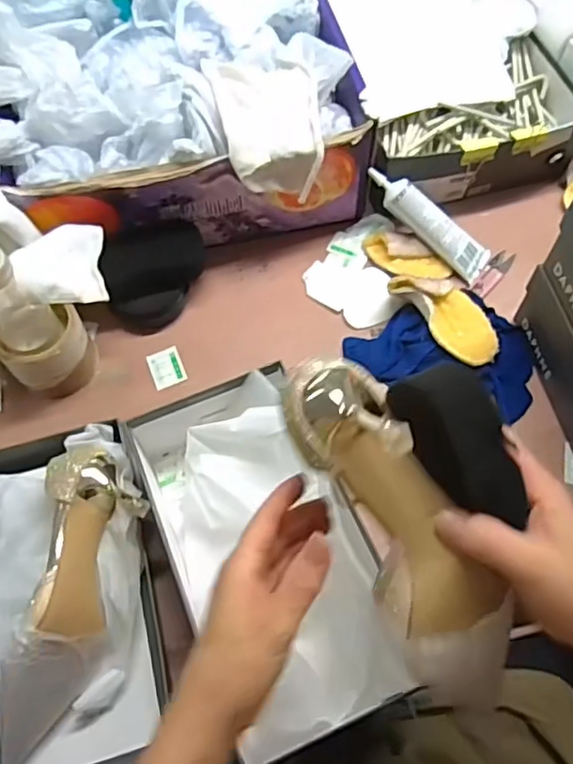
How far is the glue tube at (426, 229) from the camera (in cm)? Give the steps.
Edge pixels: (370, 168), (483, 271)
Actual size: about 17.7 cm
Size in the image = sqrt((483 - 370)^2 + (271 - 168)^2) = 153 px
Focal length: about 600 px
Distance = focal length * actual size / size in the image = 600 * 17.7 / 153 = 69.4 cm
